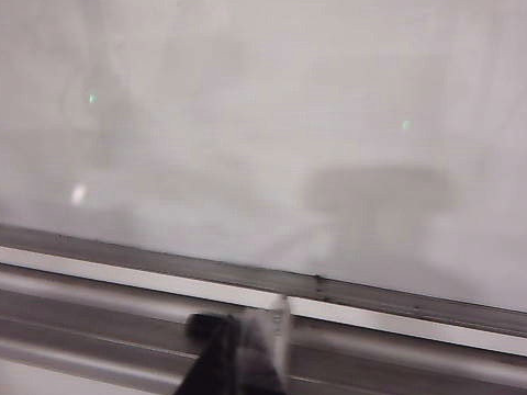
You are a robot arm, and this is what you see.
<question>Please estimate how far the whiteboard at (350, 78) lies ahead of the gripper tips along its pointing axis. Report lengths in cm. Tell me briefly.</question>
<answer>Around 18.2 centimeters to go.</answer>
<question>What's the left-right separation from the fingertips to the whiteboard at (350, 78)? Report lengths in cm. Tell me briefly.</question>
<answer>Just about 4.3 centimeters to the right.</answer>
